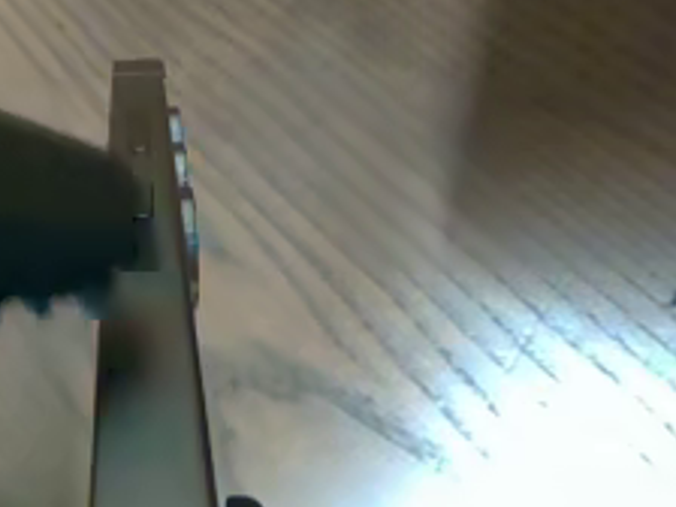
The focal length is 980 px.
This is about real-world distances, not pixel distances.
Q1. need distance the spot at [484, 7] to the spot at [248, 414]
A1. 12.4 cm or so.

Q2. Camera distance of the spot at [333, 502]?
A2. Somewhere near 26.4 cm.

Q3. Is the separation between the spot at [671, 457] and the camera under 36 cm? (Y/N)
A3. Y.

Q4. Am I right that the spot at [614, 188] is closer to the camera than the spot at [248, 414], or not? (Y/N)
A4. Y.

